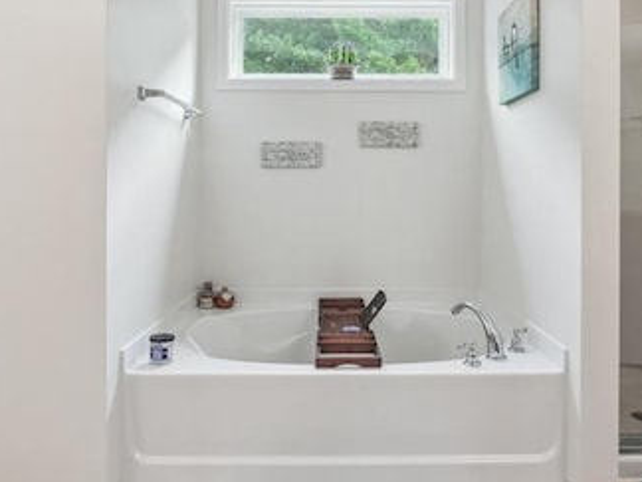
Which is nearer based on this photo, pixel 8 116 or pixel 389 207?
pixel 8 116

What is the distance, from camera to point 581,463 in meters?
1.96

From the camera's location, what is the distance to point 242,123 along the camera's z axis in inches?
121

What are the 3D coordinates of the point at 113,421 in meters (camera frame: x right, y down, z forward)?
(-0.64, 0.56, 2.02)

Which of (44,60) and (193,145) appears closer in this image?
(44,60)

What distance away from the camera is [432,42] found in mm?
3107

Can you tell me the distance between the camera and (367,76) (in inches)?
121

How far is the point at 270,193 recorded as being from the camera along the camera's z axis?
3.10 meters

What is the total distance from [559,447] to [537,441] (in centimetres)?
7

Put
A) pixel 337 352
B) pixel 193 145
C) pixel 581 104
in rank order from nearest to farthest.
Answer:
pixel 581 104 < pixel 337 352 < pixel 193 145

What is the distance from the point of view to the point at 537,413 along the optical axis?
2077mm

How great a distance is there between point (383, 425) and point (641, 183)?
4.55ft

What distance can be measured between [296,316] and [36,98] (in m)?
1.56

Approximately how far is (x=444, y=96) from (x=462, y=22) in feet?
1.22

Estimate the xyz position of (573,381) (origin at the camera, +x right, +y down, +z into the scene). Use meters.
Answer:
(0.80, 0.44, 1.99)

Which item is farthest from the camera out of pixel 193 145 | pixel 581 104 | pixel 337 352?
pixel 193 145

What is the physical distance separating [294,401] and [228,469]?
299mm

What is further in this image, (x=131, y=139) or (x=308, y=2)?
(x=308, y=2)

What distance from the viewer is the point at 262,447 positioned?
2.11m

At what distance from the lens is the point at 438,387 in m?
2.09

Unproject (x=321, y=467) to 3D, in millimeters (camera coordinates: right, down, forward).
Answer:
(7, 731, 2098)

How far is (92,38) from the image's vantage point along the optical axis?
73.3 inches

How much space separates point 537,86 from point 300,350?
1578mm
